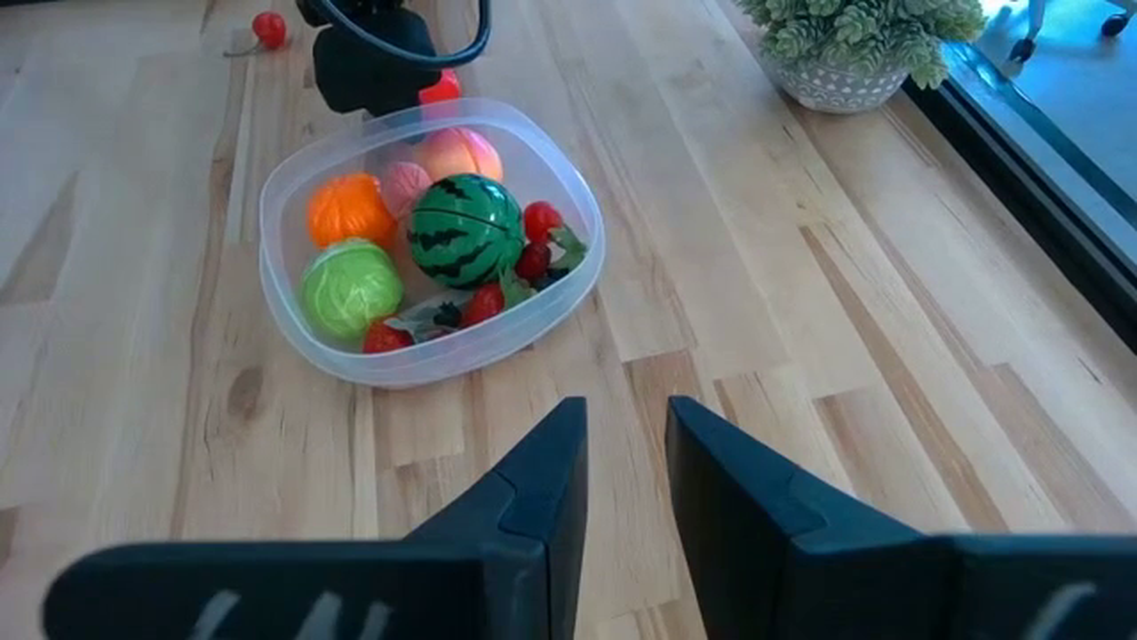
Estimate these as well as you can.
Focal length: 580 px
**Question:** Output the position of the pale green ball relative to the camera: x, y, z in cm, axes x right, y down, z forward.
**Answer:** -11.6, -2.0, 28.9

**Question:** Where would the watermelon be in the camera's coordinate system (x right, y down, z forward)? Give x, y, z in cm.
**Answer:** -5.6, -4.4, 28.1

